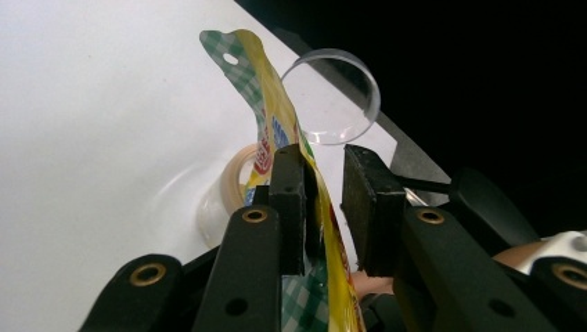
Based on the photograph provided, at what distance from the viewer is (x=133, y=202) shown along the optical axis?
0.883ft

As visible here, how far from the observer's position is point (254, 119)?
0.378 m

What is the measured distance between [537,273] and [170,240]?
269 mm

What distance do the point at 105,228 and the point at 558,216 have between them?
1324mm

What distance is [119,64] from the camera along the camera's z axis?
0.318m

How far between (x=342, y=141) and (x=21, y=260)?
0.255 metres

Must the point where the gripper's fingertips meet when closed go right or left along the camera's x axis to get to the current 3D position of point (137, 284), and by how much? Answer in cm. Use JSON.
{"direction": "left", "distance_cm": 4.0}

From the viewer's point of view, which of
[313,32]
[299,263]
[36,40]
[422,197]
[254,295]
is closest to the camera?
[254,295]

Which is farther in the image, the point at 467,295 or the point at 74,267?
the point at 74,267

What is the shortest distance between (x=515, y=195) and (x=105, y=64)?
1390 mm

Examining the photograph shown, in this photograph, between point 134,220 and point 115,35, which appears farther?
point 115,35

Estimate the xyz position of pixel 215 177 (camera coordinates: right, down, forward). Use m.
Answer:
(-0.082, 0.013, 0.319)

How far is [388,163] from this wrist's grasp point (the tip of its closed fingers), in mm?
385

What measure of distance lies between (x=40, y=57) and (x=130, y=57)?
78 mm

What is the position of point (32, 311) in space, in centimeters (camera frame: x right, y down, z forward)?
(-18.1, 10.2, 20.8)

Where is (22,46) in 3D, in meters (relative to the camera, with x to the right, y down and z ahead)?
(-0.251, -0.111, 0.277)

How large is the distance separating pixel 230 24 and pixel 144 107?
7.68 inches

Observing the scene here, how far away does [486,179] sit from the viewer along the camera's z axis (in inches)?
16.98

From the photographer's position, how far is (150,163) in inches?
11.45

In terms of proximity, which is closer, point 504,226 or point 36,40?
point 36,40

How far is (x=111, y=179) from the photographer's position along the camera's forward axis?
268mm

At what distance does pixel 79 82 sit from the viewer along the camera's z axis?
0.950 feet

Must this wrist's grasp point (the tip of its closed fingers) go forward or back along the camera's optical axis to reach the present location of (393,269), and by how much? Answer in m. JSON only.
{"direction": "back", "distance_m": 0.029}

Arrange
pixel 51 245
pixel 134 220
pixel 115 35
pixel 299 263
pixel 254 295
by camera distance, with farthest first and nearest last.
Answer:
pixel 115 35 → pixel 134 220 → pixel 51 245 → pixel 299 263 → pixel 254 295

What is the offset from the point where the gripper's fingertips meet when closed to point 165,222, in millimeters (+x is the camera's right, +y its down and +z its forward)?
(-127, 46, 163)

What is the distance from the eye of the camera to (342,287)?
0.285ft

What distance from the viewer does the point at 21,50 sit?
275 mm
